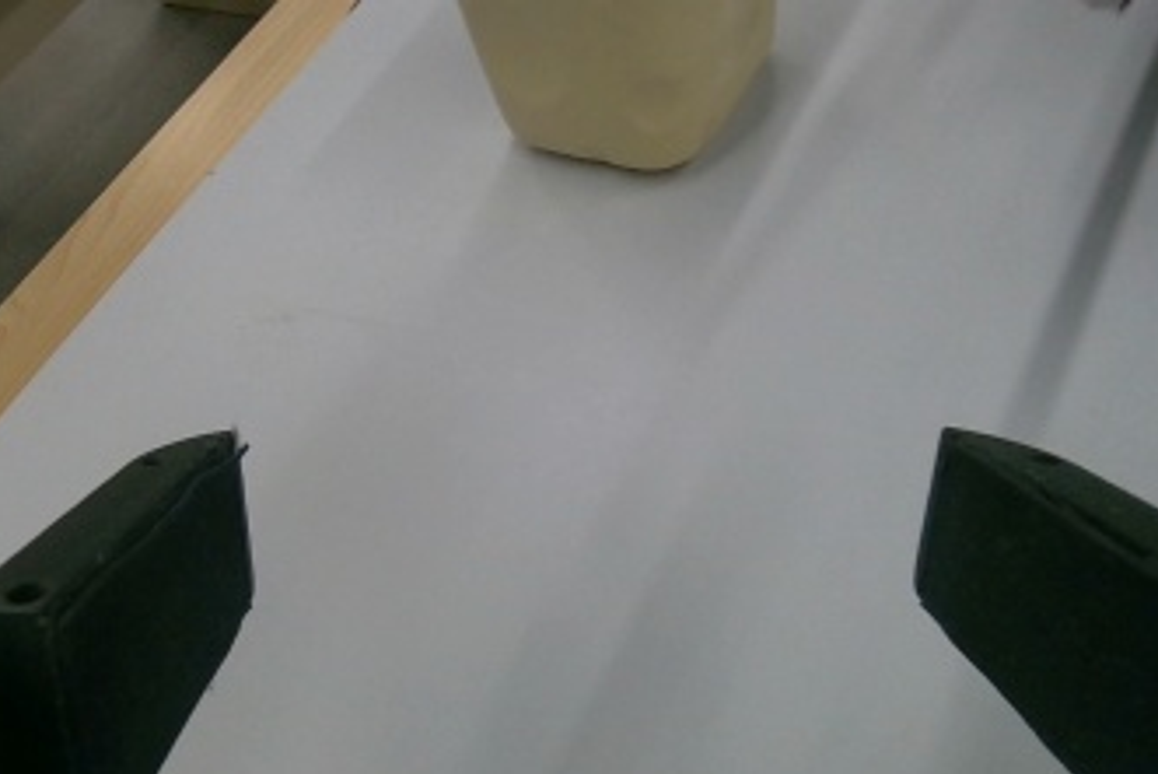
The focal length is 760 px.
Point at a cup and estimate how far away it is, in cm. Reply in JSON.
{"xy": [624, 82], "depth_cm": 22.5}
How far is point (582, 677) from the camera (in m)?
0.190
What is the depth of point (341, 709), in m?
0.205
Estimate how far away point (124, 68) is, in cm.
171.5
